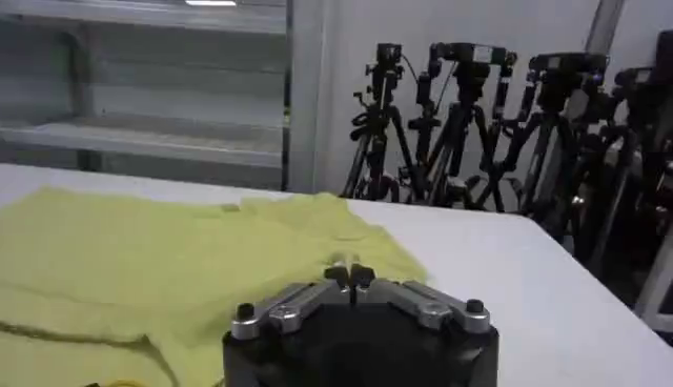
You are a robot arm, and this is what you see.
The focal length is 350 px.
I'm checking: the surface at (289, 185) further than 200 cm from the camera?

nope

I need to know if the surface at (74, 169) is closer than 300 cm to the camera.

yep

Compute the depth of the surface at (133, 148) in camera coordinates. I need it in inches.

40.9 in

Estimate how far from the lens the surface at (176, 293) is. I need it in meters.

0.314 m

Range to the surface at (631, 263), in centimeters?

115.7 cm

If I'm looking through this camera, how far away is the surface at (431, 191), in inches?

43.2 in

